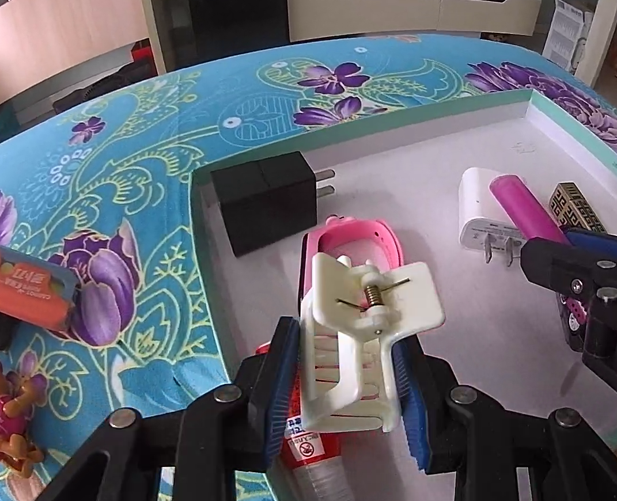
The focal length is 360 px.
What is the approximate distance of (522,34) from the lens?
52.59 inches

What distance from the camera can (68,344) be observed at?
16.9cm

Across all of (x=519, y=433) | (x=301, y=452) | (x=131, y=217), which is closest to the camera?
(x=519, y=433)

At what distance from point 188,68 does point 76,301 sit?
0.911 feet

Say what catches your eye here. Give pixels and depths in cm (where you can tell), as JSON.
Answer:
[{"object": "orange tape measure", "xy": [24, 287]}, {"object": "red-labelled small bottle", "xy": [317, 461], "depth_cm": 11.3}, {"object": "shallow white tray", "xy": [450, 127], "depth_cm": 24.5}]

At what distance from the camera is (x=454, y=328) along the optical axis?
0.157m

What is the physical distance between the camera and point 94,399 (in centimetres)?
14.8

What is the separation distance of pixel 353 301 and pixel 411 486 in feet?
0.285

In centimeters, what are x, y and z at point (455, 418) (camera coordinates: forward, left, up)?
(7.0, -3.3, -3.9)

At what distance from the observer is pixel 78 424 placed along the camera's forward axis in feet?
0.454

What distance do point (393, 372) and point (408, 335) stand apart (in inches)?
0.47

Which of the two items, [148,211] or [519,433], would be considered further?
[148,211]

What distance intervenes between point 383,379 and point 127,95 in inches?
14.42

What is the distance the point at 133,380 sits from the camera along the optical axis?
155 mm

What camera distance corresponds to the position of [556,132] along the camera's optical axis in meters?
0.237

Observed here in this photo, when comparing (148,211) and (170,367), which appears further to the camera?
(148,211)

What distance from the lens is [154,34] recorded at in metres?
0.734

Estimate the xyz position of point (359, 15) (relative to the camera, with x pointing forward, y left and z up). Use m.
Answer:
(1.118, -0.176, 0.889)
